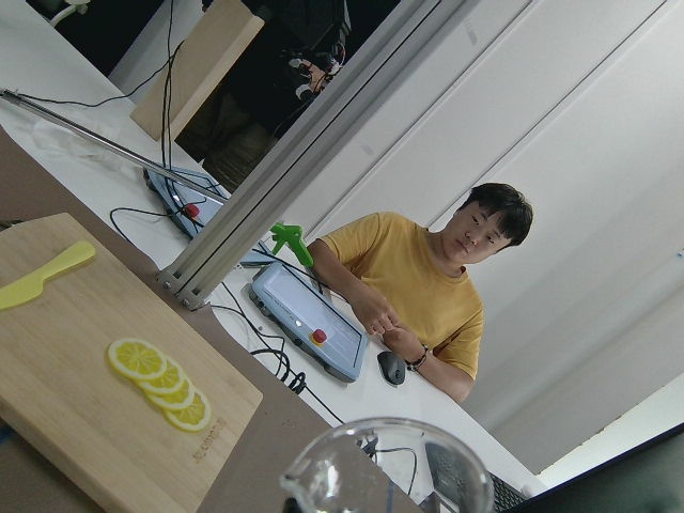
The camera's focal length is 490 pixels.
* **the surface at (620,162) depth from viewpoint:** 2.343 metres
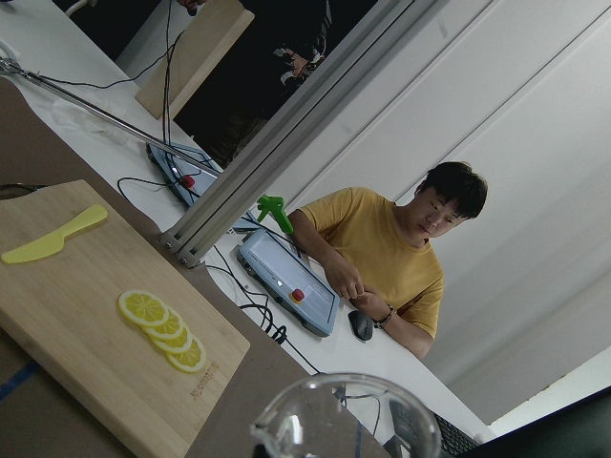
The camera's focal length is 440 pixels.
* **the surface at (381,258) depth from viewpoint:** 1.485 metres
